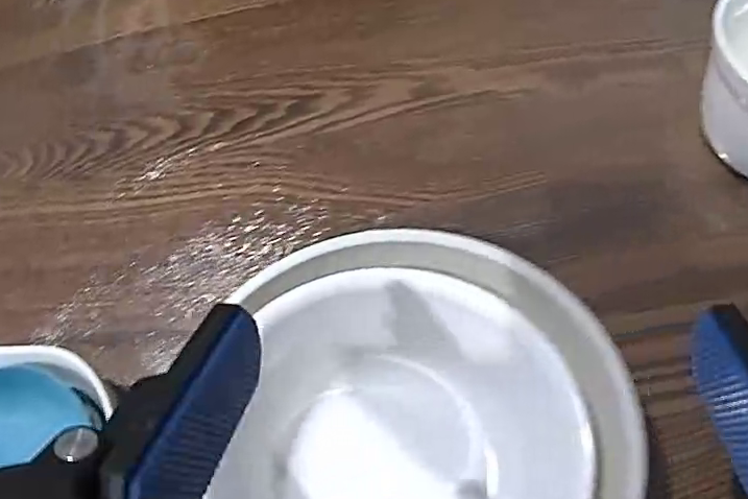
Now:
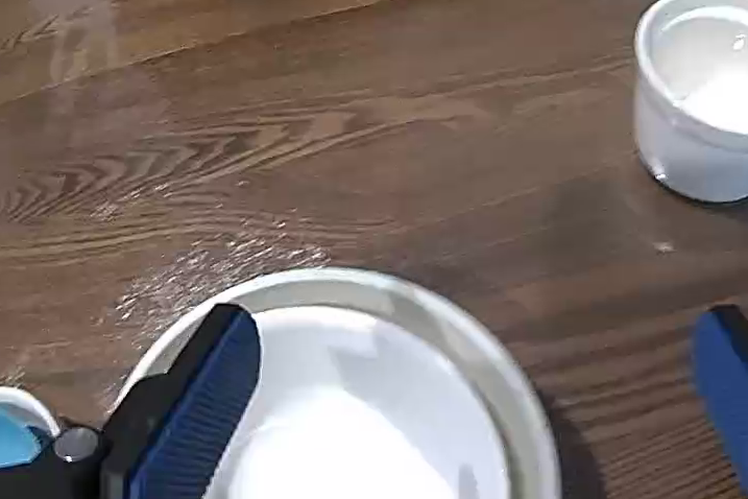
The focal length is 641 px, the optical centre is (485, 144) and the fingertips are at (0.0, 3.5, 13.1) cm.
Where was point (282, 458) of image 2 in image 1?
[345, 425]
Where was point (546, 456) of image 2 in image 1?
[630, 423]
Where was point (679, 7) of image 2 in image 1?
out of view
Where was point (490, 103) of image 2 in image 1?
[557, 78]
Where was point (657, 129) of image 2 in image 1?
[725, 111]
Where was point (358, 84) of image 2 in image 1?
[423, 52]
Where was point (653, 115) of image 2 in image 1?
[724, 96]
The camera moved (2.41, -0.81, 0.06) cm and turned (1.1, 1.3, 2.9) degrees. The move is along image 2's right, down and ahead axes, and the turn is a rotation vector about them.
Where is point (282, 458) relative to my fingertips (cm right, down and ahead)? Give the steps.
Match in image 1: (345, 425)
Lens distortion: too large to triangulate
Depth by eye ≈ 20.4 cm
Right of the camera ≈ -7.4 cm
Down from the camera ≈ 11.4 cm
From the fingertips = (right, down, depth) - fingertips = (-7.4, 11.4, 20.4) - (0.0, 3.5, 13.1) = (-7.4, 7.9, 7.3) cm
Is that point where the fingertips would close? no
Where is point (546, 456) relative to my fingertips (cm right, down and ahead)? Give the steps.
Match in image 1: (630, 423)
Lens distortion: too large to triangulate
Depth by eye ≈ 16.1 cm
Right of the camera ≈ 1.7 cm
Down from the camera ≈ 8.6 cm
From the fingertips = (right, down, depth) - fingertips = (1.7, 8.6, 16.1) - (0.0, 3.5, 13.1) = (1.7, 5.1, 3.0) cm
Is that point where the fingertips would close? no
